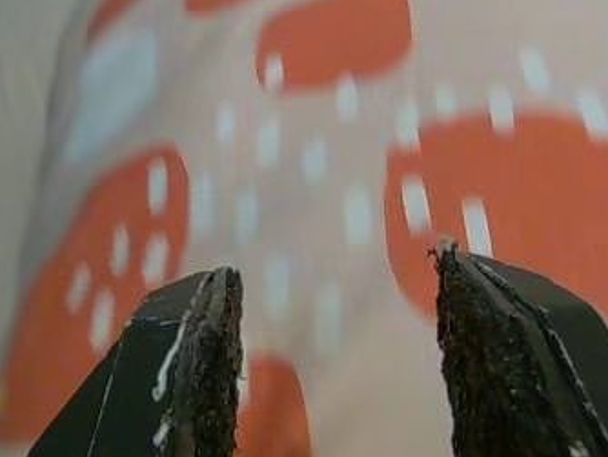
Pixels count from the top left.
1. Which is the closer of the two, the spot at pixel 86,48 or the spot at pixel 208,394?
spot at pixel 208,394
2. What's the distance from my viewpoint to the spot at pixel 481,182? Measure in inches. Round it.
7
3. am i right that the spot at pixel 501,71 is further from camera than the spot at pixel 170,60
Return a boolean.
False
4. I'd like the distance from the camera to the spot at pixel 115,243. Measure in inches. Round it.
9
